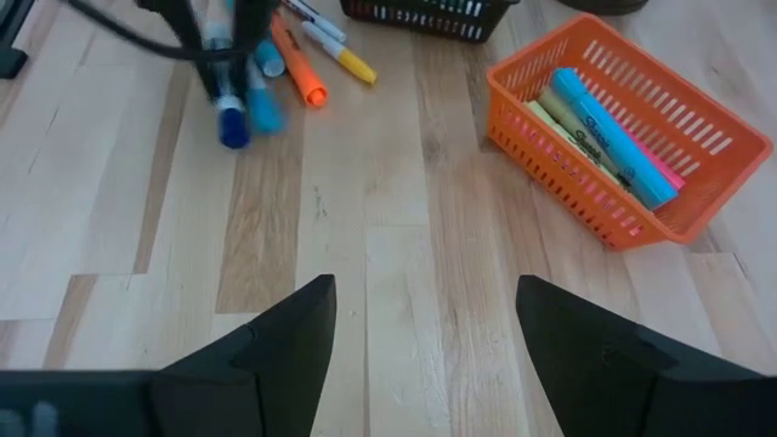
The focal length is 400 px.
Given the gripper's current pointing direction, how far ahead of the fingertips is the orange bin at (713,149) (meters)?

Estimated 0.171 meters.

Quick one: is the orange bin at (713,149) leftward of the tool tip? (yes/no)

No

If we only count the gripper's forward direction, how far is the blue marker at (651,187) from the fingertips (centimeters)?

14.7 centimeters forward.

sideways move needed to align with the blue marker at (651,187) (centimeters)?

15.7 centimeters right to line up with the blue marker at (651,187).

